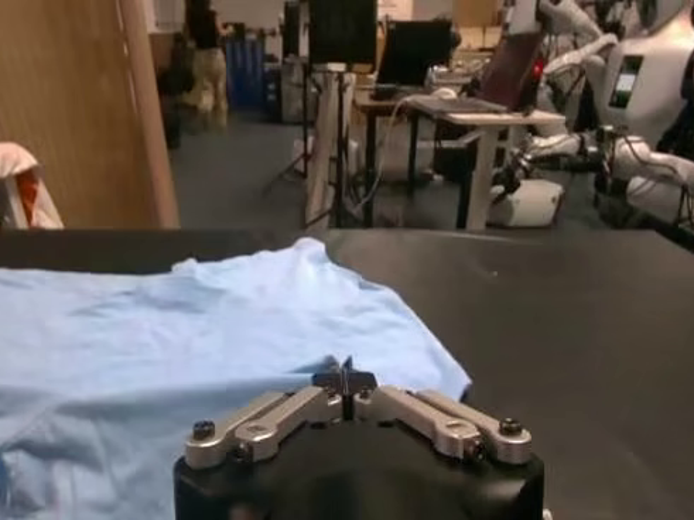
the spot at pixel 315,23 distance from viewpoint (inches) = 95.4
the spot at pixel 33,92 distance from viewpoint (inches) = 71.1
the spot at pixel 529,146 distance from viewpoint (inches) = 88.9
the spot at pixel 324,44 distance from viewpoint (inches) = 96.3
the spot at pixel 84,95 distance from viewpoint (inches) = 74.9
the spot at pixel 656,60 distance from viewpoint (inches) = 72.6
